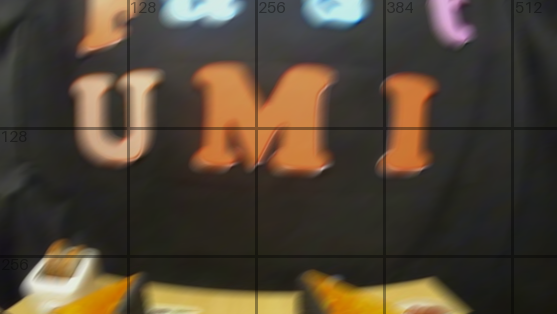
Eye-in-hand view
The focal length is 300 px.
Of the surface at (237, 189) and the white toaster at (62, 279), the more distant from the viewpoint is the surface at (237, 189).
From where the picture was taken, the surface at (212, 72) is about 75.8 cm away.
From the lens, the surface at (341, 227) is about 81.9 cm away.
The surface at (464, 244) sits 83.2 cm from the camera.
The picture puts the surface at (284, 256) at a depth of 83.1 cm.
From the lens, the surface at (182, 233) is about 82.6 cm away.
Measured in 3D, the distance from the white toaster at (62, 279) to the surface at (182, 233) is 41.4 cm.
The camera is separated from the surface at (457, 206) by 81.5 cm.
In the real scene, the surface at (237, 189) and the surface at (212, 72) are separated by 37.0 cm, point to point.
